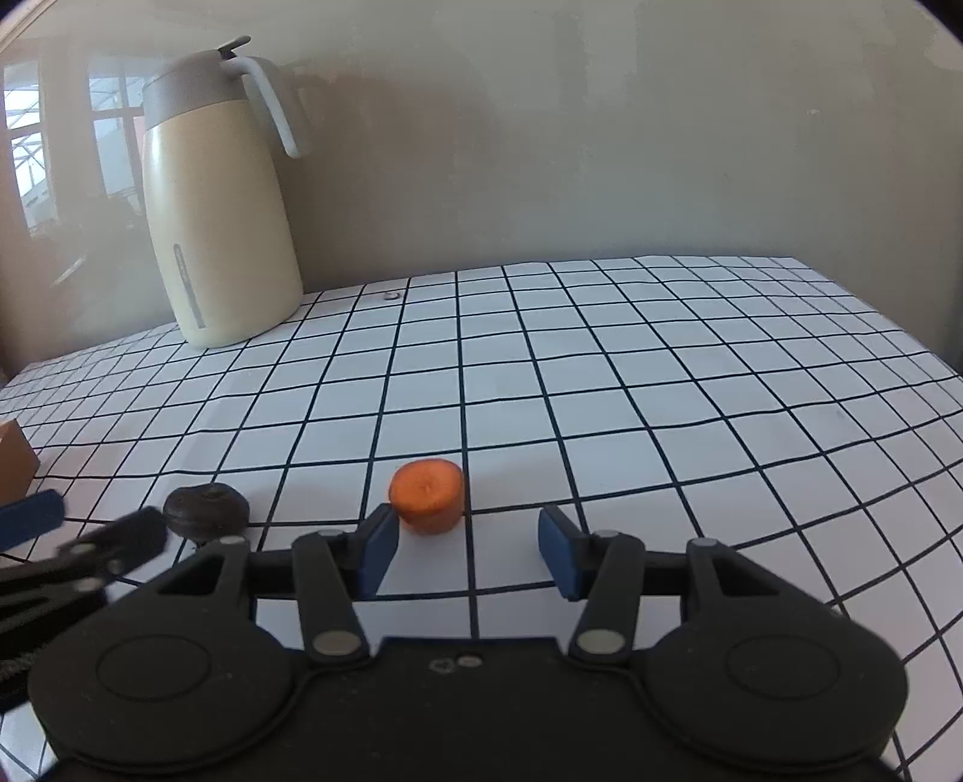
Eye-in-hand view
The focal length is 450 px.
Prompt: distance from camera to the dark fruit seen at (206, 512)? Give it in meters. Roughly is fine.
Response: 0.16 meters

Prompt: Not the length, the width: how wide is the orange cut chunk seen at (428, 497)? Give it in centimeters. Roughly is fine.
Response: 3 centimeters

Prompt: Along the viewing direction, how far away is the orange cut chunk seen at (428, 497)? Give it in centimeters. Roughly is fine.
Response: 15 centimeters

